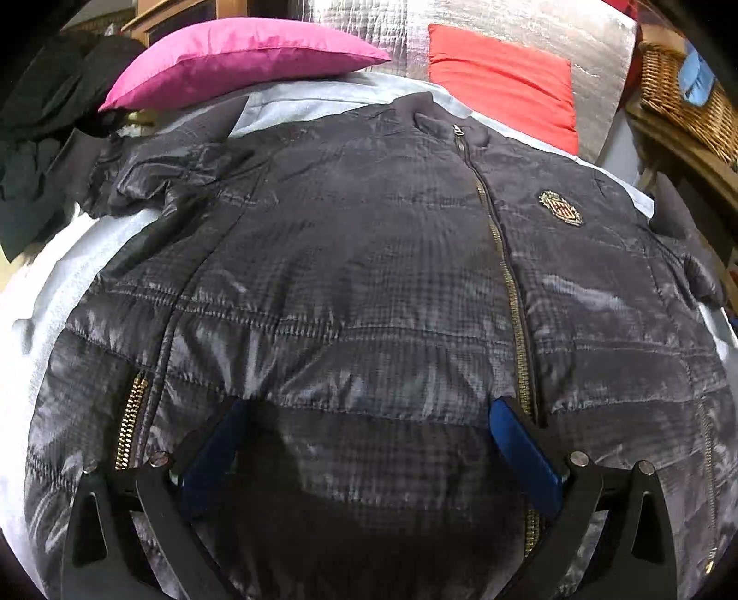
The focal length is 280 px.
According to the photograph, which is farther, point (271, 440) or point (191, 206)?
point (191, 206)

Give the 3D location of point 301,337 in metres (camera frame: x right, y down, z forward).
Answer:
(-0.028, 0.010, 0.122)

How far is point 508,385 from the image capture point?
108 millimetres

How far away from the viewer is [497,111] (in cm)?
46.2

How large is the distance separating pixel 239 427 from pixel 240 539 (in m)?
0.043

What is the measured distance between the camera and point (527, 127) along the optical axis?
0.464 meters

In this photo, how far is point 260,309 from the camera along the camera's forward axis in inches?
4.91

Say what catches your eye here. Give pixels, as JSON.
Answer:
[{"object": "grey sheet", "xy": [55, 258]}]

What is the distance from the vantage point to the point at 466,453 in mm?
93

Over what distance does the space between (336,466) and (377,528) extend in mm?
27

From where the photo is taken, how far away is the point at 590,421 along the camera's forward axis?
3.69 inches

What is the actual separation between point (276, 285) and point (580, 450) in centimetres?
16.3

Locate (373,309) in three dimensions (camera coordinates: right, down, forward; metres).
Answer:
(0.004, -0.003, 0.132)

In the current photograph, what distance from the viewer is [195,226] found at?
150 millimetres

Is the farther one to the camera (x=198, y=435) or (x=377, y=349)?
(x=377, y=349)

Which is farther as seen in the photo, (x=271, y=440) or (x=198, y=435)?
(x=271, y=440)

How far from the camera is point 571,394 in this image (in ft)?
0.339

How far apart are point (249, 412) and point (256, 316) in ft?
0.144
